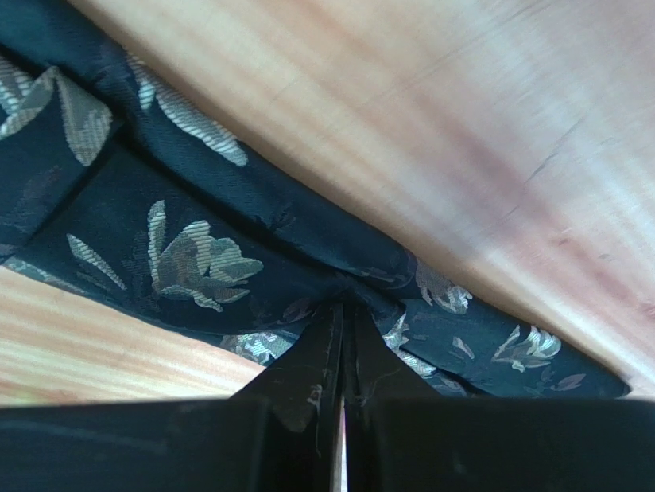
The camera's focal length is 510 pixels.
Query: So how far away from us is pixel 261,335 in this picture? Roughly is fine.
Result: Approx. 14 centimetres.
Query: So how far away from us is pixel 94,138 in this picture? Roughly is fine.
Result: Approx. 10 centimetres.
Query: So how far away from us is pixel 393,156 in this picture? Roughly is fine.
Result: Approx. 11 centimetres.
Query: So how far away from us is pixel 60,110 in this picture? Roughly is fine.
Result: Approx. 9 centimetres.
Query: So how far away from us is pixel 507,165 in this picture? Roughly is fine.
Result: Approx. 11 centimetres.
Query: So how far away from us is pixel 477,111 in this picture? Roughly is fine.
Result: Approx. 10 centimetres.
